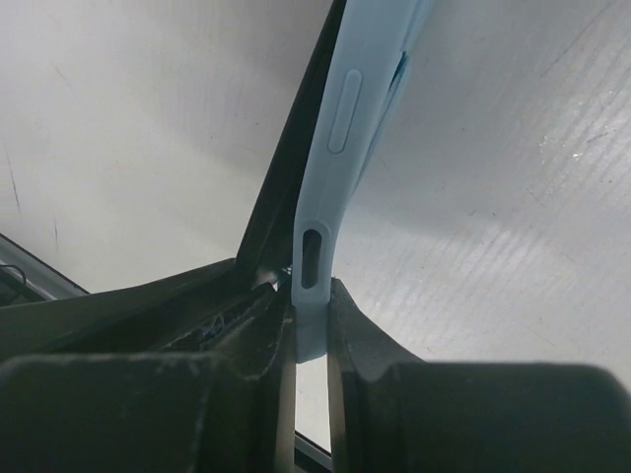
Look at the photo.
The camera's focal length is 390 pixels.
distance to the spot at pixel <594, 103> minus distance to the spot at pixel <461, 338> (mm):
-61
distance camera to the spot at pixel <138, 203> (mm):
234
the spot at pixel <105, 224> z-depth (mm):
258
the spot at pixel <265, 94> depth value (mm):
165
